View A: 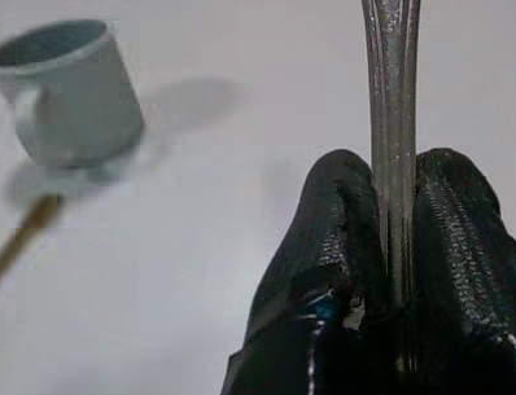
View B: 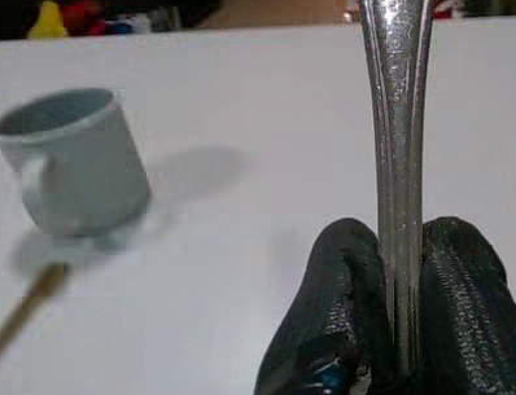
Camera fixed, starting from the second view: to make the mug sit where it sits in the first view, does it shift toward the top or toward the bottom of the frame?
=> toward the top
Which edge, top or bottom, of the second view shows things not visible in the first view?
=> top
